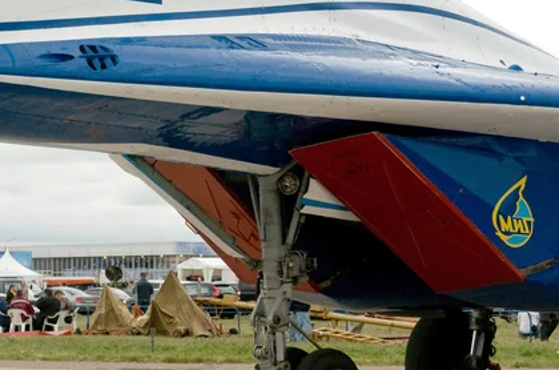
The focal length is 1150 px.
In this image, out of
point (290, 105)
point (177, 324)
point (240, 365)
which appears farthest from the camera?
point (177, 324)

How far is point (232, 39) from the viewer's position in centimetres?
795

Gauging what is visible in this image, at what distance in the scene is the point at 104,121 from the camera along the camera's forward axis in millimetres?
7544

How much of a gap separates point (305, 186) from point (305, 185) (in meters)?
0.01

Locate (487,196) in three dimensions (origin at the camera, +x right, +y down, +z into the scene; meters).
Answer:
(1.54, 0.08, 8.50)

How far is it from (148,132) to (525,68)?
13.4 ft

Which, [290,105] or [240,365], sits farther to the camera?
[240,365]

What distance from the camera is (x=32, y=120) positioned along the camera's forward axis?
726cm

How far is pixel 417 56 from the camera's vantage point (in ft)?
29.7

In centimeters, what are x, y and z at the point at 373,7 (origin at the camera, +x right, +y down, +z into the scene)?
(75, -142, 921)

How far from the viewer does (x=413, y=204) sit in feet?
26.9

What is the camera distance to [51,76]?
6.79 meters

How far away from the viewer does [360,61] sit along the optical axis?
8227 millimetres

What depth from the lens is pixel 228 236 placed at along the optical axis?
9.62 m

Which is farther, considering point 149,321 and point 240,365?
point 149,321

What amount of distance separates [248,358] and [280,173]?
34.9 feet

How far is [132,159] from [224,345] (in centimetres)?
1347

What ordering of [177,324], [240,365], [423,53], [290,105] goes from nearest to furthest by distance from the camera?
1. [290,105]
2. [423,53]
3. [240,365]
4. [177,324]

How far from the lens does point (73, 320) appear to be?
2941 centimetres

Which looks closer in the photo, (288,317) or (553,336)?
(288,317)

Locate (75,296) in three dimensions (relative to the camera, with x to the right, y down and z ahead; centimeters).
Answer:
(-957, 520, 5353)

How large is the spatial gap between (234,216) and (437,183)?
2.04 meters

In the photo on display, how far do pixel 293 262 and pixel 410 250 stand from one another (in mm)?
899
